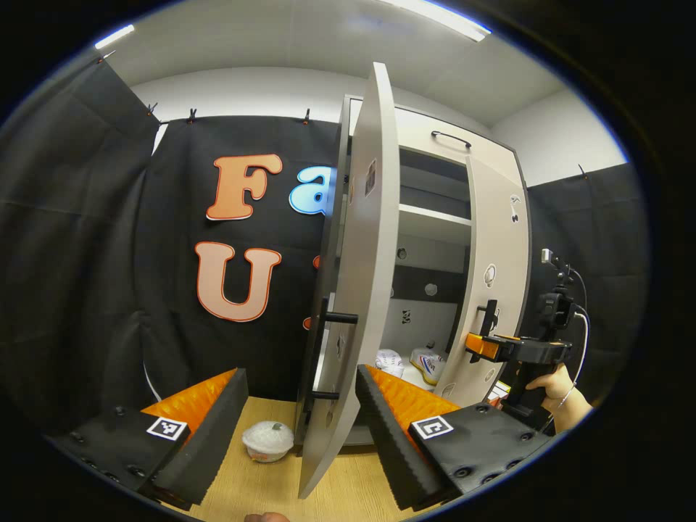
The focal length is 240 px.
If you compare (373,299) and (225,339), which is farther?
(225,339)

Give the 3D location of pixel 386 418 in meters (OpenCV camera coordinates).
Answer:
(0.022, 0.079, 0.081)

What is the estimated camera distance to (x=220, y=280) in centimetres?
70.6

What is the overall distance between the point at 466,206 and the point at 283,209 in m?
0.696

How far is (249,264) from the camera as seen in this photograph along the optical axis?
0.733m

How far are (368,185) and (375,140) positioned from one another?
53 mm

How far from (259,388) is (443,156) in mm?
1050

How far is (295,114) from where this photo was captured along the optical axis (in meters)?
0.861

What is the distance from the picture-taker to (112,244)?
441 mm

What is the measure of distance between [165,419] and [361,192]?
0.284m

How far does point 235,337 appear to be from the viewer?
2.356 ft

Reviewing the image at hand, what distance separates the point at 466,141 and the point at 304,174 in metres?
0.579

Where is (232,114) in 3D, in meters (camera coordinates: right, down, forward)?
(-0.499, -0.807, 0.795)

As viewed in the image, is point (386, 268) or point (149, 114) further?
point (149, 114)

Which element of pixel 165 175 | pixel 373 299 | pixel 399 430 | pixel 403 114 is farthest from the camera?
pixel 165 175

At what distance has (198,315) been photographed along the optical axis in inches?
27.10

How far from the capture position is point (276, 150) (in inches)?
31.13

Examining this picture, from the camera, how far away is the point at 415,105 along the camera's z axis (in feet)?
3.978

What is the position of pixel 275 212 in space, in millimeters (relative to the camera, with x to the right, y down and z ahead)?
(-248, -193, 759)

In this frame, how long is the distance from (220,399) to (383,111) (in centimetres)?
27.8

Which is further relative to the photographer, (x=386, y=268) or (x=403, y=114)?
(x=403, y=114)

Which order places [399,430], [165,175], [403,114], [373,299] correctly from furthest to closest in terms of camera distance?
[165,175]
[403,114]
[373,299]
[399,430]

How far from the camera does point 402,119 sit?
45.1cm
